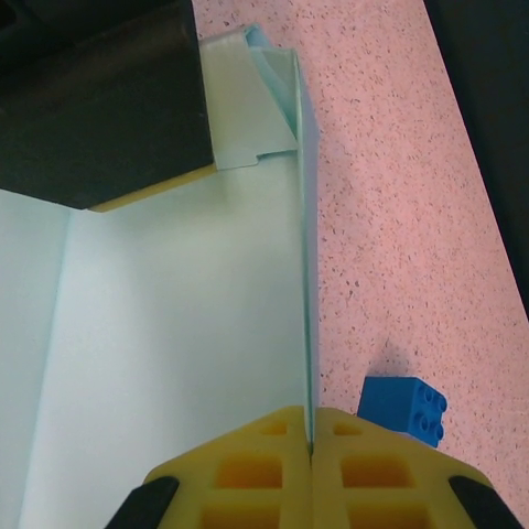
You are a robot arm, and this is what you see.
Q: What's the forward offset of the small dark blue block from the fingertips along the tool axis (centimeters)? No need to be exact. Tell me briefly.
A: Estimated 12 centimeters.
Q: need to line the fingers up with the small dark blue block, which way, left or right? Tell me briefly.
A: right
